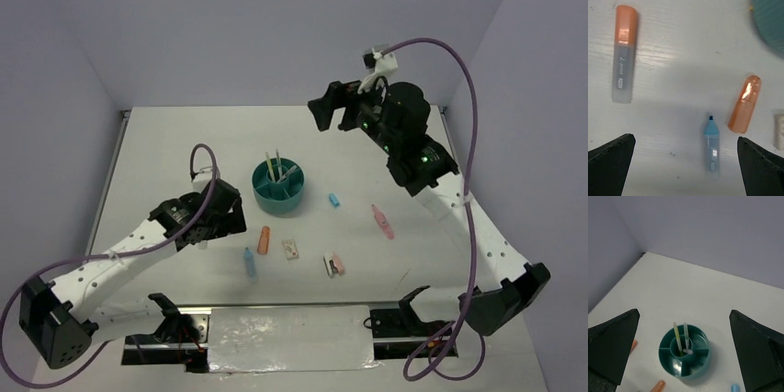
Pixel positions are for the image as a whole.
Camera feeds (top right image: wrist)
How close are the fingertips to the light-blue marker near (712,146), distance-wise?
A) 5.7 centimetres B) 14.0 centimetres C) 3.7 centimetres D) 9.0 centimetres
B
